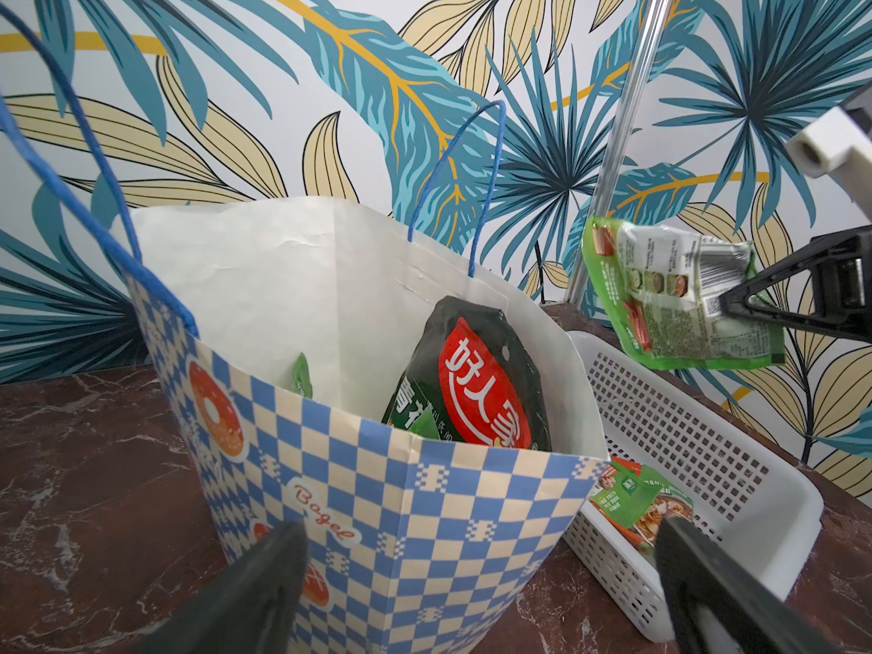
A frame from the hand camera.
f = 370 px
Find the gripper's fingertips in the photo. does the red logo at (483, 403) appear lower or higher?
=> Higher.
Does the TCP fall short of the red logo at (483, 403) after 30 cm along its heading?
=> No.
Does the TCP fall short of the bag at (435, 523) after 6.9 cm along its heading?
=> No.
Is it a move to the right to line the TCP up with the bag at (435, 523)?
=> No.
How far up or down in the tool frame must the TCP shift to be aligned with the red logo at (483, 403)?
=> Down 6.5 cm.
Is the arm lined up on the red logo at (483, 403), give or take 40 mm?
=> No.
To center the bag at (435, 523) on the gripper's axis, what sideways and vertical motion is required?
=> Left 1.8 cm, down 4.4 cm.
